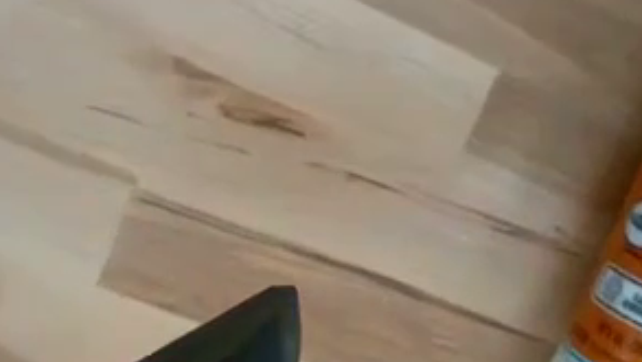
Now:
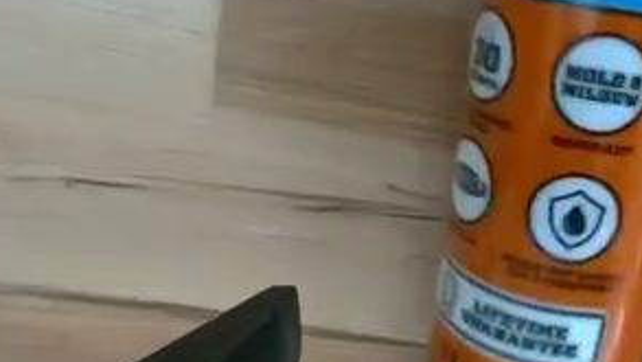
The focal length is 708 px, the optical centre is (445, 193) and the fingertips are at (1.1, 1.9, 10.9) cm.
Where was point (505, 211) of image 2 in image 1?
out of view
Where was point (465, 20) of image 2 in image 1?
[629, 138]
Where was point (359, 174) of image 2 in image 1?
[540, 215]
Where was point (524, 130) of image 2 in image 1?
out of view
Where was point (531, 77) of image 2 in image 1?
out of view
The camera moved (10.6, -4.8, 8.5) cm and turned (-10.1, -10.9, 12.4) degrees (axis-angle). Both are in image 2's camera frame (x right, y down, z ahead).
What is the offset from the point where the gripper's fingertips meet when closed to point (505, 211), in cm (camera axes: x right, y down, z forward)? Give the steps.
Match in image 1: out of view, so can't triangulate
Estimated depth: about 13.2 cm
Right of the camera = (x - centre x) * depth / focal length = (505 - 445) * 13.2 / 708 = 1.1 cm
Down from the camera = (y - centre y) * depth / focal length = (211 - 193) * 13.2 / 708 = 0.3 cm
Offset = (right, down, depth) - fingertips = (1.1, 0.3, 13.2) - (1.1, 1.9, 10.9) = (0.0, -1.6, 2.3) cm
Would closing now pinch that exact spot? no
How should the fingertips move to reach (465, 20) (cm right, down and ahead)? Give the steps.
Match in image 1: (629, 138)
Lens distortion: small
With the camera's turn undone = (629, 138) rotated by (10.1, 10.9, -12.4) degrees = (759, -57)
Disparity in x = 759 - 465 = 294 px
Pixels from centre = 759 - 445 = 314 px
Depth = (focal length * move right - pixels from centre * move ahead) / disparity = (708 * 10.6 - 314 * 8.5) / 294 = (7504.8 - 2669) / 294 = 4835.8 / 294 = 16.4 cm
Right of the camera = (x - centre x) * depth / focal length = (465 - 445) * 16.4 / 708 = 0.5 cm
Down from the camera = (y - centre y) * depth / focal length = (20 - 193) * 16.4 / 708 = -4.0 cm
Offset = (right, down, depth) - fingertips = (0.5, -4.0, 16.4) - (1.1, 1.9, 10.9) = (-0.6, -5.9, 5.5) cm
Would closing now pinch that exact spot? no
